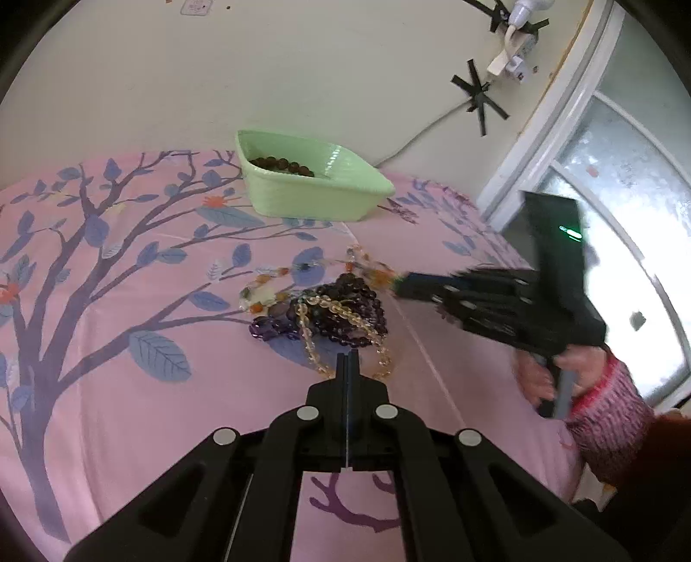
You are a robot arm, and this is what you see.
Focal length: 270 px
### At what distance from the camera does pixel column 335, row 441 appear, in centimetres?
I'd say 7.3 centimetres.

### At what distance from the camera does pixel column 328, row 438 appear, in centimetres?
I'd say 7.4 centimetres.

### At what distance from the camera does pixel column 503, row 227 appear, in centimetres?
I'd say 64.1 centimetres.

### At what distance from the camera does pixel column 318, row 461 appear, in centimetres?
I'd say 6.8 centimetres.

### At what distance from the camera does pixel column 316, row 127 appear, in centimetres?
I'd say 34.1 centimetres.

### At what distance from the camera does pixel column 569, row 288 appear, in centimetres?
I'd say 13.5 centimetres.

